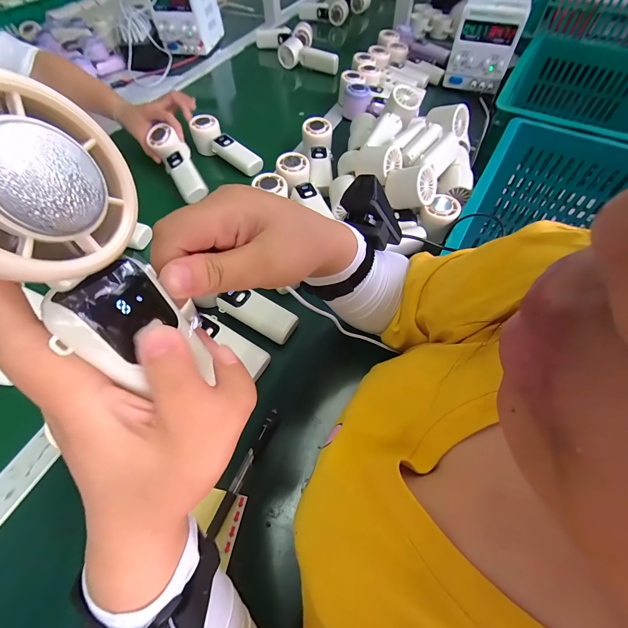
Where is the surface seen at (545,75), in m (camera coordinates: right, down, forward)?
(0.613, -0.633, 0.789)

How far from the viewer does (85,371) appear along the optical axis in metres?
0.122

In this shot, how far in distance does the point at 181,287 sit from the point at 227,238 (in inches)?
1.32

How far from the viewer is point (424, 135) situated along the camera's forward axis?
1.586 ft

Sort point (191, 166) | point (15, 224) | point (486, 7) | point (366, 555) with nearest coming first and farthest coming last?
point (15, 224)
point (366, 555)
point (191, 166)
point (486, 7)

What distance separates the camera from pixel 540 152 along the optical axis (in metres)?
0.577

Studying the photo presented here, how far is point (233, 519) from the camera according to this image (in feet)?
0.979

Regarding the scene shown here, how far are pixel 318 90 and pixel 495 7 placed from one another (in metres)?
0.433

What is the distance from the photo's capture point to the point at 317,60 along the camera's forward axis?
78.5 centimetres

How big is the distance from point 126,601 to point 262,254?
0.172 m

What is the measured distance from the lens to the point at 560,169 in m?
0.584

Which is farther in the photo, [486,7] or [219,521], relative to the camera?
[486,7]

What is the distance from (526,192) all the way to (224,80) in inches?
39.66

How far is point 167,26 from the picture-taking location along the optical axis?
33.02 inches

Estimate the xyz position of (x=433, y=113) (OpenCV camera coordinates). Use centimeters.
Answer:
(20.4, -34.3, 51.3)

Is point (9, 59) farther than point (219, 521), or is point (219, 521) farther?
point (9, 59)

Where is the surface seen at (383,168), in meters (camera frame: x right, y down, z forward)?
(0.103, -0.215, 0.445)

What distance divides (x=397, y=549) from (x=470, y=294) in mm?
176

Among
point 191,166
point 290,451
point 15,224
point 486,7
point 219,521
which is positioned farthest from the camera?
point 486,7

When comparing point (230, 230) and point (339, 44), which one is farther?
point (339, 44)

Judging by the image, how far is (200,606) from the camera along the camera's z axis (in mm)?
159

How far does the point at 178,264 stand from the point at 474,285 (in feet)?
0.675

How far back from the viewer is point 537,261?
205mm
